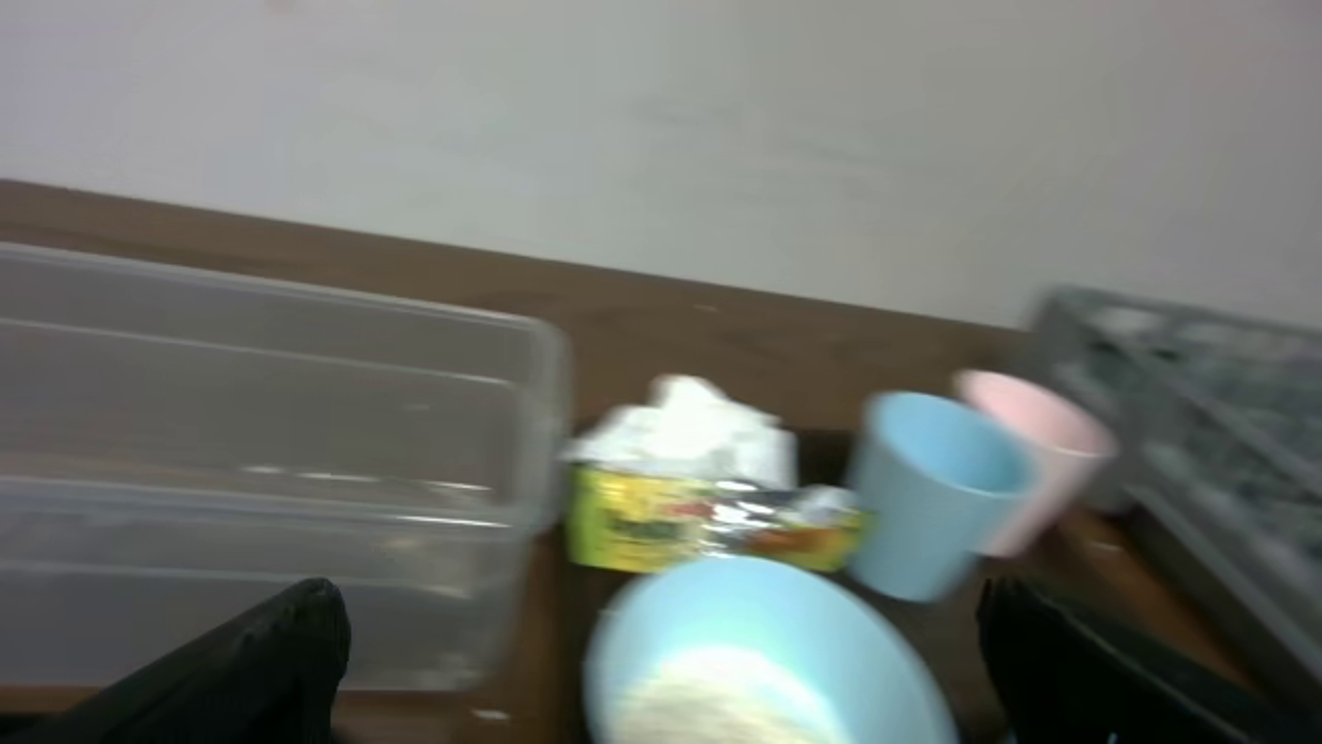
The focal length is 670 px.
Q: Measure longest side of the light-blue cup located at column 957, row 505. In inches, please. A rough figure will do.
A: 4
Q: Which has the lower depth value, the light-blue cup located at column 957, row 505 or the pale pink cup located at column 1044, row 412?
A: light-blue cup
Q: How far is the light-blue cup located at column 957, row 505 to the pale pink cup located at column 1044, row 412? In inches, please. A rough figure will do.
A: 5
